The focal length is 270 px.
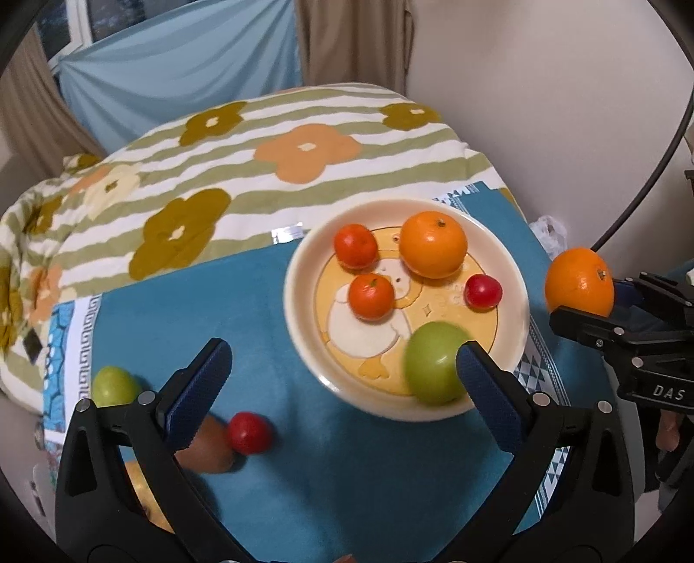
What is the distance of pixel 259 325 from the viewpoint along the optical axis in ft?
0.704

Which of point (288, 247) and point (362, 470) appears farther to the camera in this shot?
point (288, 247)

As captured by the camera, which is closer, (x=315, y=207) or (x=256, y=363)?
(x=256, y=363)

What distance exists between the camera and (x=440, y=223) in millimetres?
203

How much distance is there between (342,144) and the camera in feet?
2.267

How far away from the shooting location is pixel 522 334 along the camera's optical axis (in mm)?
168

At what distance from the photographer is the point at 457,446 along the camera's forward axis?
0.153 meters

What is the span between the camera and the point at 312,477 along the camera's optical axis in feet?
0.472

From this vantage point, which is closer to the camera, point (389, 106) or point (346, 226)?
point (346, 226)

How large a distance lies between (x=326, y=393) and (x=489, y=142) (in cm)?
96.7

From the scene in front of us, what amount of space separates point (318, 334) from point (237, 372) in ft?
0.245

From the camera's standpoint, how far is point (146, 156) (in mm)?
727

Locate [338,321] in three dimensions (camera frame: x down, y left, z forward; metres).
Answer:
(0.045, 0.005, 0.210)

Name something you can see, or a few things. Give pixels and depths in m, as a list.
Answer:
- small red fruit (482, 291): 0.198 m
- cream plate (297, 303): 0.194 m
- brown fruit (208, 451): 0.127 m
- green apple (436, 363): 0.143 m
- flowered striped blanket (260, 152): 0.673 m
- blue cloth (195, 312): 0.221 m

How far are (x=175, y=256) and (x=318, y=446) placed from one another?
492mm

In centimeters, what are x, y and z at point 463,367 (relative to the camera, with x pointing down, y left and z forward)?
(4.3, -5.0, 9.9)

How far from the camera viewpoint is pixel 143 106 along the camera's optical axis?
88.5cm

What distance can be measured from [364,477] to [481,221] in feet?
0.908
